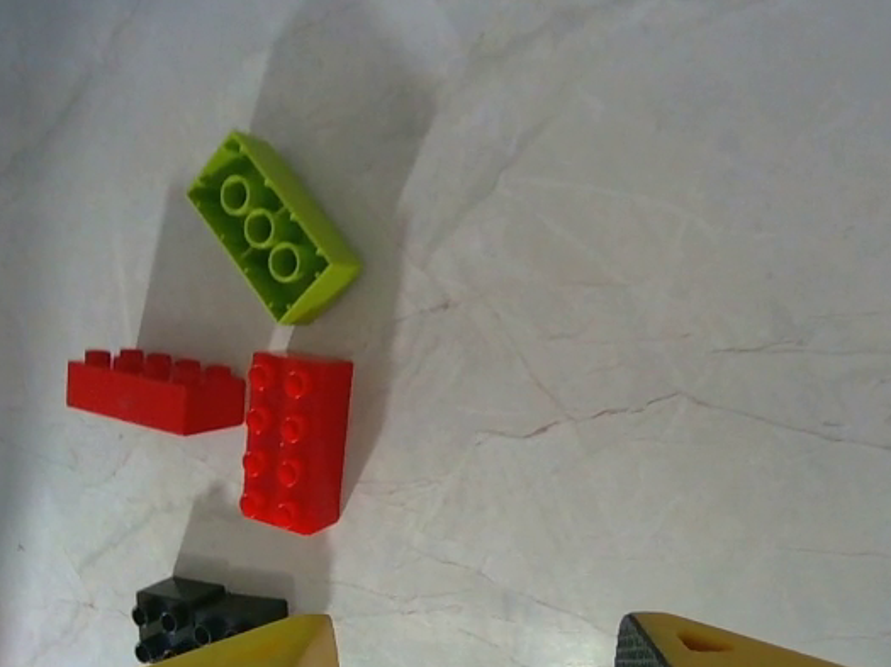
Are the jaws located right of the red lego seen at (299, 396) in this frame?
yes

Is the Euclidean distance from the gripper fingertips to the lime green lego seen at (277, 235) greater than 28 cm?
no

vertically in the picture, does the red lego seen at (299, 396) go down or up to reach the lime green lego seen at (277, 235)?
up

